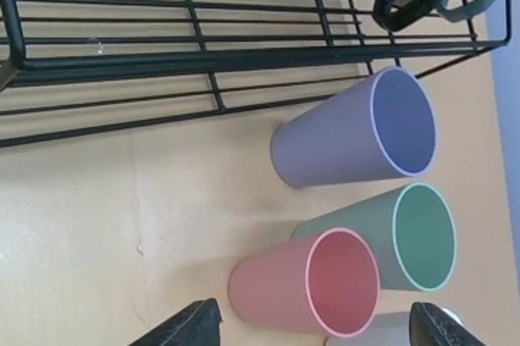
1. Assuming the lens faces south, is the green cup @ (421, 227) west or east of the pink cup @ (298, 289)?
west
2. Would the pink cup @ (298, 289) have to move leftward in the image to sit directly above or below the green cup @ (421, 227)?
no
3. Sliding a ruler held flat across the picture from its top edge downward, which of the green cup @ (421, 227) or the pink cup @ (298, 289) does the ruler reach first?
the green cup
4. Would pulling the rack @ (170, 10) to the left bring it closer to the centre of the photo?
no
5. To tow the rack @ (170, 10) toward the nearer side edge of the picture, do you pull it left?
yes
